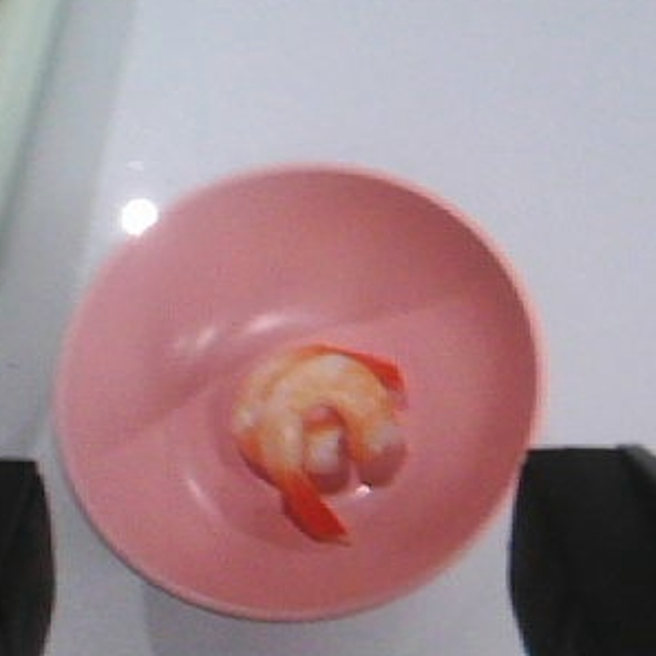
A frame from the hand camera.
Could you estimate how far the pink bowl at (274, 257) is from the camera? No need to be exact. roughly 0.34m
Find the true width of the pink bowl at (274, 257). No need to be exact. roughly 0.13m
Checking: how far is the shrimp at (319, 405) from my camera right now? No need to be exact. roughly 0.34m
